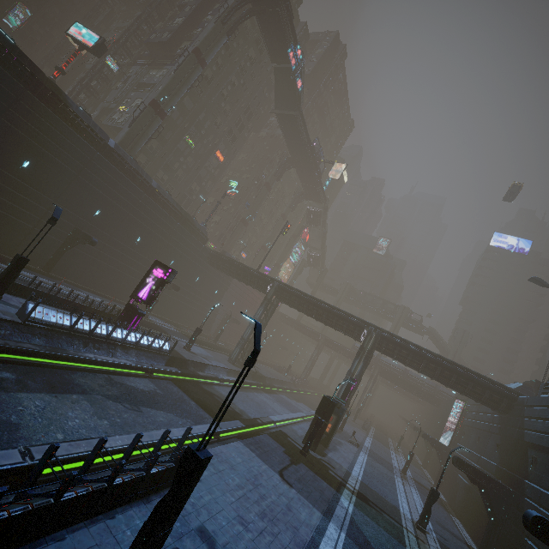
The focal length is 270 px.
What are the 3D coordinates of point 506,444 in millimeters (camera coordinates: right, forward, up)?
(19297, 22828, -14161)

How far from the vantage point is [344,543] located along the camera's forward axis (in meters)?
11.0

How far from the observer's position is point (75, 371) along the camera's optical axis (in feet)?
46.7

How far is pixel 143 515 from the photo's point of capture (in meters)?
7.02

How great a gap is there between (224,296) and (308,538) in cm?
4195

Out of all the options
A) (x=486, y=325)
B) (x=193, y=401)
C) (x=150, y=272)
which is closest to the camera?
(x=193, y=401)

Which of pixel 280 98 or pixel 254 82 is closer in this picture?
pixel 280 98

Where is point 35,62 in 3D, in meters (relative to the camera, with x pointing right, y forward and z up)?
(-53.36, 61.31, 47.42)

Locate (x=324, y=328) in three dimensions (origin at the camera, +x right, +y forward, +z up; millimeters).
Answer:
(14225, 77812, -15441)

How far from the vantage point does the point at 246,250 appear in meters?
69.2

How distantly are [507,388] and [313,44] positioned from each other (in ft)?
271

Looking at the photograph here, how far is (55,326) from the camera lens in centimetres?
1472

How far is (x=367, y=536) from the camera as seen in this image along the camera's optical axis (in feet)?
41.2

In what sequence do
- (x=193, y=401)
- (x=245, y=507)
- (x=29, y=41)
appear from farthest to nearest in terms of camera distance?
1. (x=29, y=41)
2. (x=193, y=401)
3. (x=245, y=507)

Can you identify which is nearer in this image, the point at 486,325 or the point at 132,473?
the point at 132,473

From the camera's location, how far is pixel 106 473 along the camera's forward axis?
8969 millimetres

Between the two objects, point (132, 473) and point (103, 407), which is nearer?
point (132, 473)

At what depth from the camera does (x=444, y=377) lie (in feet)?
87.1

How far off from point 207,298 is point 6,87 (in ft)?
107

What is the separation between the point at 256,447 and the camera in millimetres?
15000

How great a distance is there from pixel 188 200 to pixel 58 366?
3902 centimetres

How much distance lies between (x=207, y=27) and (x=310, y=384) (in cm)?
7551

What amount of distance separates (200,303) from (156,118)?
26566 millimetres
